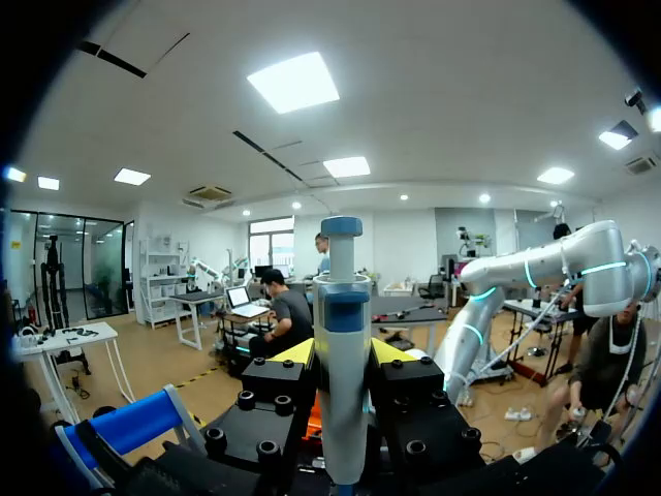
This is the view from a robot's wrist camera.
What is the distance between the camera and point (264, 134)? In cm, please. Return JSON.
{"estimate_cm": 205}
Of point (462, 196) and point (359, 158), which one is farther from the camera? Return JSON.
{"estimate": "point (462, 196)"}
point (216, 404) further from lens than point (397, 148)
Return JSON.
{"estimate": false}
Find the distance between point (389, 335) and point (462, 196). In cm, please. Return JSON.
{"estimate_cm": 325}
Can you tell how far point (220, 291) is from the camera? In cm, please. Return JSON.
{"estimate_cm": 302}
Estimate depth: point (389, 335). In cm, please. Return JSON.
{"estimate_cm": 320}
